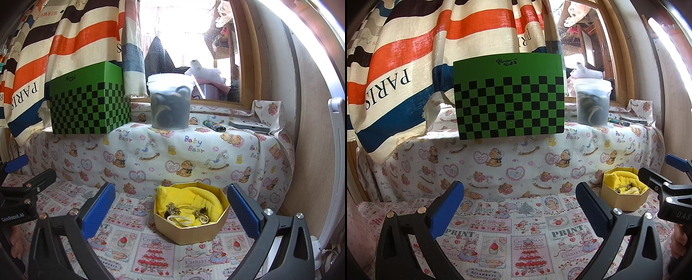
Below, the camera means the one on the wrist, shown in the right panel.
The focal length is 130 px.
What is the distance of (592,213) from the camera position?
0.219ft

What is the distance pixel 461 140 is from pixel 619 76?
56.1cm

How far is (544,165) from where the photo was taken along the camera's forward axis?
249 mm

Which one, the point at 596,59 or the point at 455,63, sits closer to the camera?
the point at 455,63

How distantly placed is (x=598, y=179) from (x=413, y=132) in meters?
0.452

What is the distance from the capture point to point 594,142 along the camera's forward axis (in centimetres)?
24.1

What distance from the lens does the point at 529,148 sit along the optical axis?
236 millimetres

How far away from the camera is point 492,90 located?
0.181m

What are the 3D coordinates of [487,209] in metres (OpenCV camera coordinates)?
(-0.061, 0.127, 0.227)

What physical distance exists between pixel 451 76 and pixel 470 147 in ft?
0.519

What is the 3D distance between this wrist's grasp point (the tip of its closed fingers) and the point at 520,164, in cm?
11.6

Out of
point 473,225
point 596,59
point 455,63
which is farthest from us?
point 596,59

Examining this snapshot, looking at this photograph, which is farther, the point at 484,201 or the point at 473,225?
the point at 484,201

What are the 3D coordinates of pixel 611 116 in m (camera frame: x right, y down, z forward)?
(0.286, -0.083, 0.330)

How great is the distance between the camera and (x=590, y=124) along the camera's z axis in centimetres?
25.4

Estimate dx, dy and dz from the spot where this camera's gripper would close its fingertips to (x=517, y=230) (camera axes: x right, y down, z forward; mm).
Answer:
(-2, 105, 51)

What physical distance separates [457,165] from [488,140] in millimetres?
84

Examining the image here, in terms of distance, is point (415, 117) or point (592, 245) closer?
point (592, 245)

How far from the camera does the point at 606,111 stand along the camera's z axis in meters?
0.242

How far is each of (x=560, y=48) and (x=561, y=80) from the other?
98 mm

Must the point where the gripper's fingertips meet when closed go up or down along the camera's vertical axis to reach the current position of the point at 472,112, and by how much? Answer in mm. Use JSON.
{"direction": "up", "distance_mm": 83}

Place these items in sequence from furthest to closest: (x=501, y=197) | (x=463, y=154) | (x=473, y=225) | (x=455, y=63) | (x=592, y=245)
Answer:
(x=501, y=197) → (x=463, y=154) → (x=473, y=225) → (x=455, y=63) → (x=592, y=245)

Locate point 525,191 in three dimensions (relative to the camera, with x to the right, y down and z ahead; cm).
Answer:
(1.4, 10.0, 26.5)

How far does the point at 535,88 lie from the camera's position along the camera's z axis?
184 millimetres

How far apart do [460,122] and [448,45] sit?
216mm

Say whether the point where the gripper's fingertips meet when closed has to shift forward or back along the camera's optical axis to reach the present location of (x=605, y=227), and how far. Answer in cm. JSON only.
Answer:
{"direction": "back", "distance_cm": 8.1}

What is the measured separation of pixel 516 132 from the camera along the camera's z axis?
0.205 meters
